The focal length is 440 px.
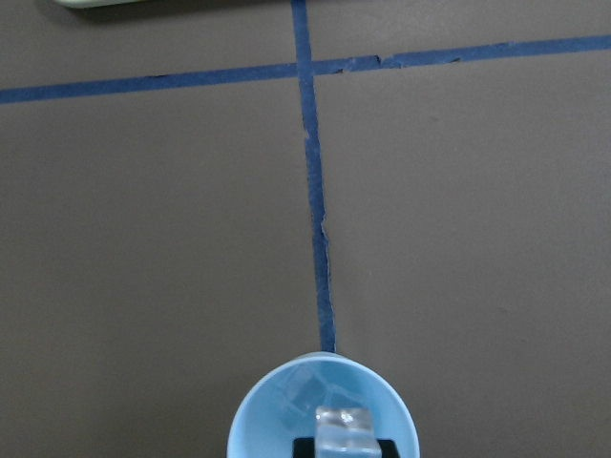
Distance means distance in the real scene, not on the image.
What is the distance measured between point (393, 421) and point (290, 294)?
91 mm

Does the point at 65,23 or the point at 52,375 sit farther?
the point at 65,23

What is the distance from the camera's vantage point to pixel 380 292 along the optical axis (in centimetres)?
26.7

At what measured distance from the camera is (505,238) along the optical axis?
10.61 inches

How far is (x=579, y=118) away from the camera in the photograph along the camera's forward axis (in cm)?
27.8

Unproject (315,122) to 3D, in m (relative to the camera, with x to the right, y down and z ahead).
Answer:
(0.006, -0.067, 0.281)

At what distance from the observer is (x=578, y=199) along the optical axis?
0.891ft

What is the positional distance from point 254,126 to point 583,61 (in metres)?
0.216

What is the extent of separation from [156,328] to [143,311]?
0.013 meters

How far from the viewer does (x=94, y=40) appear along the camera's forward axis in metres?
0.291

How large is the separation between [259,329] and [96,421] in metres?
0.110

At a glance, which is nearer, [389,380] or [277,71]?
[389,380]

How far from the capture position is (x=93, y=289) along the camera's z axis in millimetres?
271

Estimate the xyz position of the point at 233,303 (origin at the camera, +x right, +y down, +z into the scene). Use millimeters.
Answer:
(-44, 46, 268)

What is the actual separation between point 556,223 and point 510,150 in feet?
0.174

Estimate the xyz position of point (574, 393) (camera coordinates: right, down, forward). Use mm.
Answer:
(157, 97, 257)

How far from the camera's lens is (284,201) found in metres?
0.275

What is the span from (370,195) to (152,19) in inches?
7.29

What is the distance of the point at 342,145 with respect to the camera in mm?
279

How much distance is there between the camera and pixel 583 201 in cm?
27.1

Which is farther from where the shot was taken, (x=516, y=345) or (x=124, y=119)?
(x=124, y=119)
